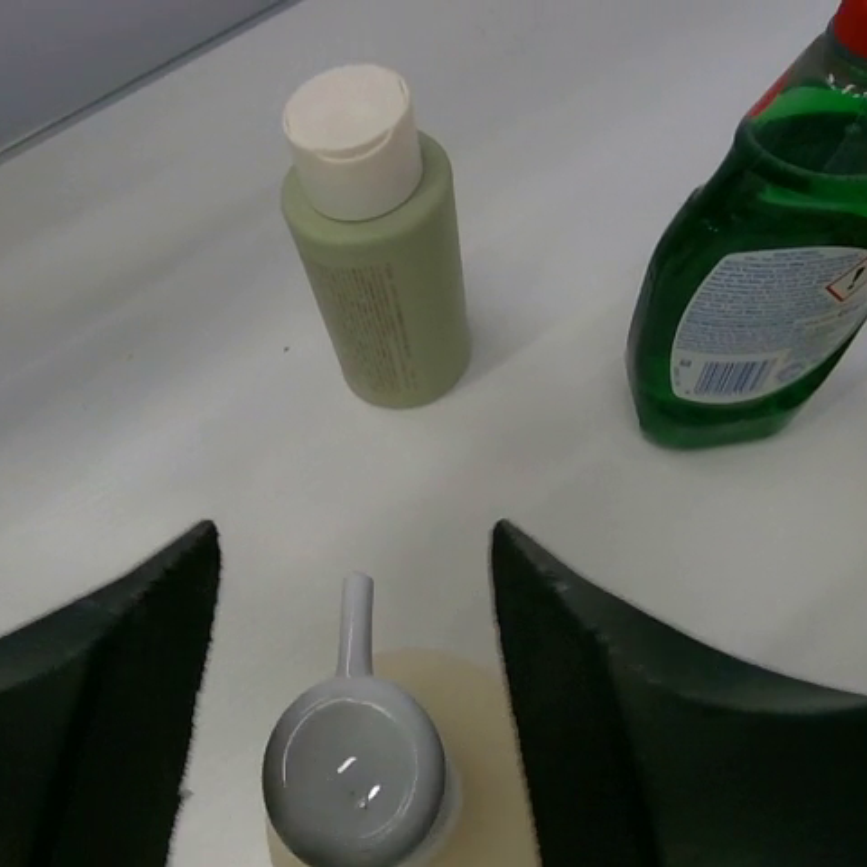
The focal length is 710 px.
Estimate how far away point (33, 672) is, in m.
0.074
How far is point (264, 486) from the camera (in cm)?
35.1
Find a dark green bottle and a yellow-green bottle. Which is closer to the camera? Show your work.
Dark green bottle: at (779, 253), depth ~ 22.4 cm
Yellow-green bottle: at (365, 197), depth ~ 25.3 cm
Comparison: 22.4 < 25.3
Closer: dark green bottle
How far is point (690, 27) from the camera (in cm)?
47.2
